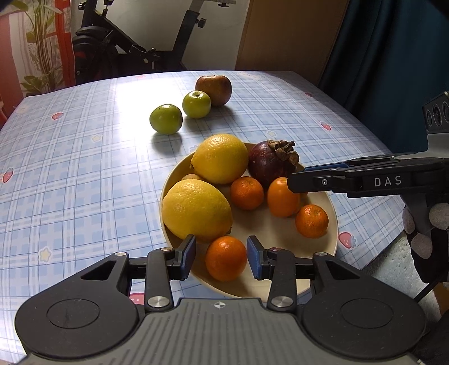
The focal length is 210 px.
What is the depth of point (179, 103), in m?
0.366
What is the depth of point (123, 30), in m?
0.945
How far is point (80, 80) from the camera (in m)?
0.916
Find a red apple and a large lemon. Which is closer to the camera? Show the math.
Red apple: at (217, 86), depth ≈ 32.9 cm
Large lemon: at (195, 208), depth ≈ 16.6 cm
Compare the depths: 16.6 < 32.9
Closer: large lemon
